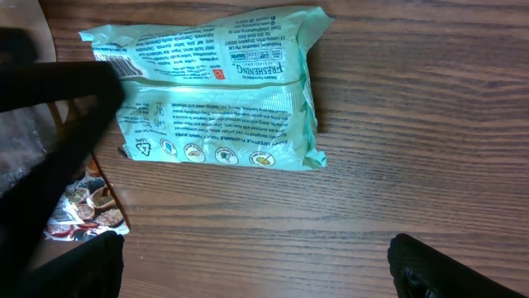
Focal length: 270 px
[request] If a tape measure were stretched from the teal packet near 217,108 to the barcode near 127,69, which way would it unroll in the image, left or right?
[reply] left
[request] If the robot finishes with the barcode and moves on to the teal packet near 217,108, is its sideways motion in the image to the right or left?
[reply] right
